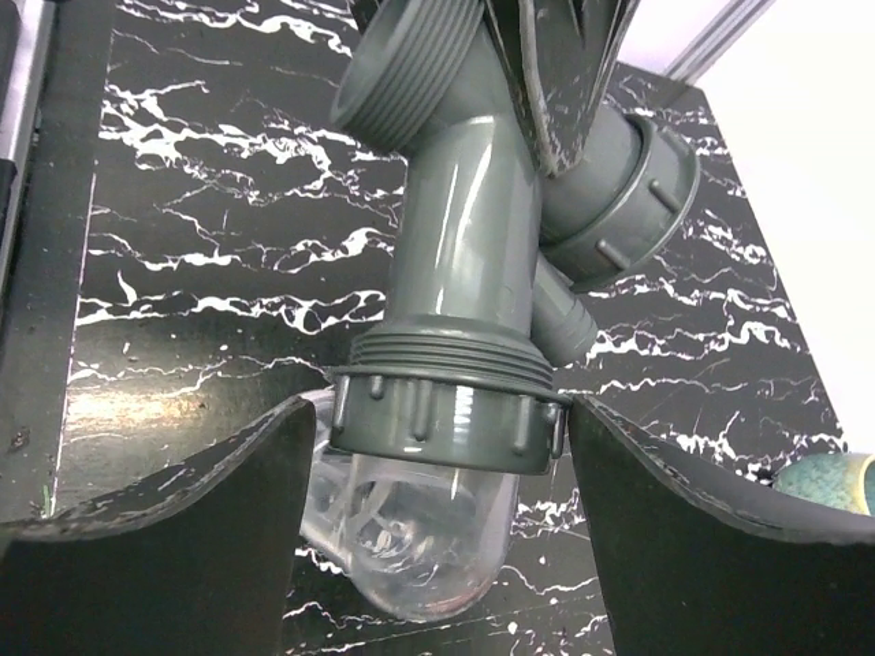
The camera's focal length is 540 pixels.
the grey fitting located at (x=621, y=204) left/right of gripper: right
jaw tips to the grey fitting located at (x=621, y=204) forward along the approach axis: 54 millimetres
